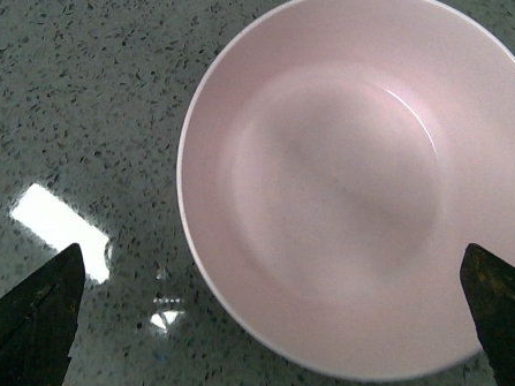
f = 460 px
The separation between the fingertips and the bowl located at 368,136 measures 9.7 cm.
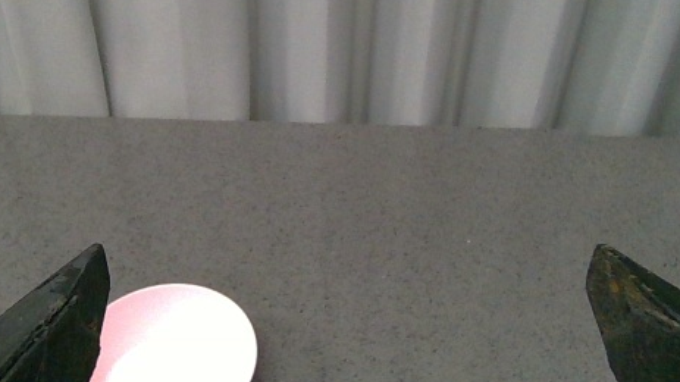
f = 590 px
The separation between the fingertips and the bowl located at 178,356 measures 36.0 cm.
